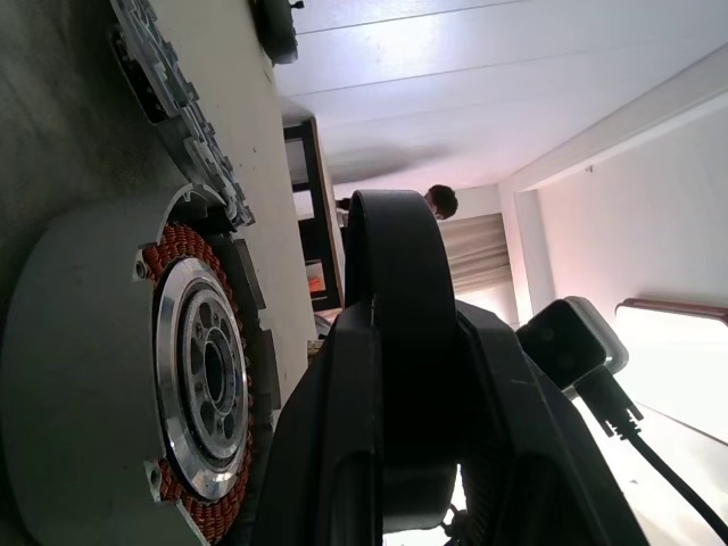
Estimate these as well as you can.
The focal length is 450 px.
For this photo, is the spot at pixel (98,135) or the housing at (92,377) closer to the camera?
I'd say the housing at (92,377).
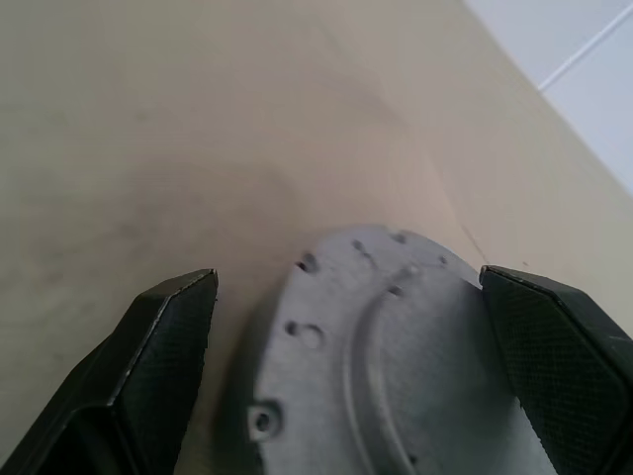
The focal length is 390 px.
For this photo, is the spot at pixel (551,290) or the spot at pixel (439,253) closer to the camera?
I'd say the spot at pixel (551,290).
